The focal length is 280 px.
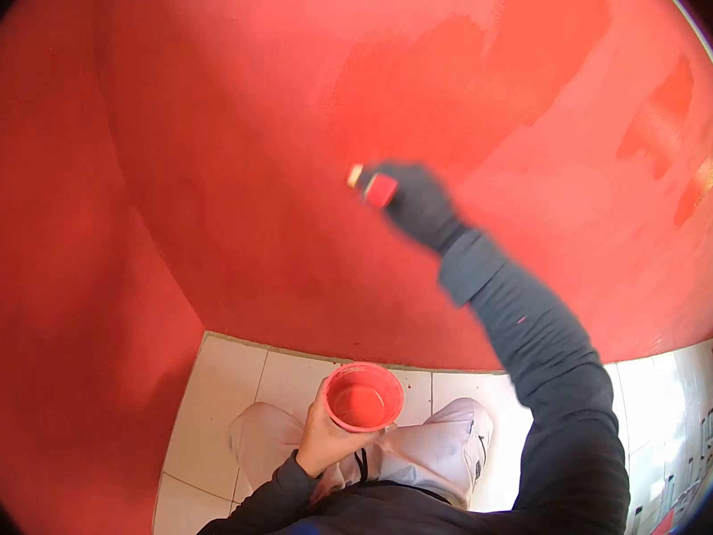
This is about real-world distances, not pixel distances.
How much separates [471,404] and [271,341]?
0.657 meters

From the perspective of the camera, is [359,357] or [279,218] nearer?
[279,218]

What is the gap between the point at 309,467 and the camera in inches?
10.39

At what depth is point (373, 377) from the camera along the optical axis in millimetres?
323

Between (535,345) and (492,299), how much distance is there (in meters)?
0.074

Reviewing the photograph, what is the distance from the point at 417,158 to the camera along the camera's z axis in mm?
376

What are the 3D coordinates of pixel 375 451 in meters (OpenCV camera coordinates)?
(0.044, 0.383, 0.477)

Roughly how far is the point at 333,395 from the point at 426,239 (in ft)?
0.713

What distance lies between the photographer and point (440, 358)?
0.846 m

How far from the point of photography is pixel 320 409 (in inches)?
11.62

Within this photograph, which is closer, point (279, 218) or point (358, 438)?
point (358, 438)

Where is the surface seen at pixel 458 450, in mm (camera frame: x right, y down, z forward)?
(225, 395, 467)

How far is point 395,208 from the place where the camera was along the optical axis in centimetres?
29.4

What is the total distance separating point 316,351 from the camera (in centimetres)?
89.1

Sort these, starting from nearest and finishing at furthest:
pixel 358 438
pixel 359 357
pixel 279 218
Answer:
pixel 358 438 → pixel 279 218 → pixel 359 357

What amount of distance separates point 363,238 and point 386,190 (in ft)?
0.770

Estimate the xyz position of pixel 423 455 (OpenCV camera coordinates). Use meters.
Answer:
(0.148, 0.407, 0.479)

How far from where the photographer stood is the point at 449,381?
0.896 m

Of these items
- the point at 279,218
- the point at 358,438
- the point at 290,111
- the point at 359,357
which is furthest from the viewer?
the point at 359,357

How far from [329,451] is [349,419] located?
0.051 metres

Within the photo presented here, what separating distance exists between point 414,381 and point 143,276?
2.962 ft

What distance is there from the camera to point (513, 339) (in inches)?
10.42
